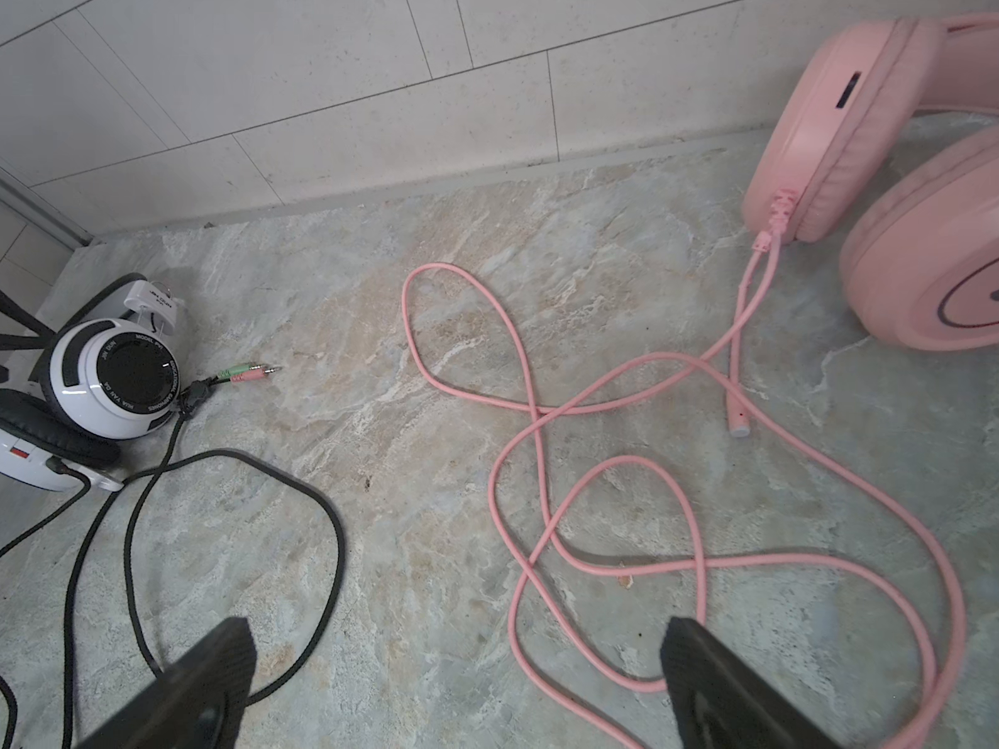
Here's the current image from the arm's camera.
Query: Suppose we store range-from-camera for the pink headphones at (959, 257) and the headset at (104, 373). Which gets the maximum of the two ranges, the headset at (104, 373) or the pink headphones at (959, 257)?
Result: the headset
Query: Poking the headset at (104, 373) so it drifts toward the pink headphones at (959, 257): left or right side, as the camera sees it?
Result: left
Query: Is it correct to say that the headset at (104, 373) sits farther from the camera than the pink headphones at (959, 257)?
Result: yes
Query: Which way should the pink headphones at (959, 257) slide to reach the farther side edge of the photo, right or left?
Result: left
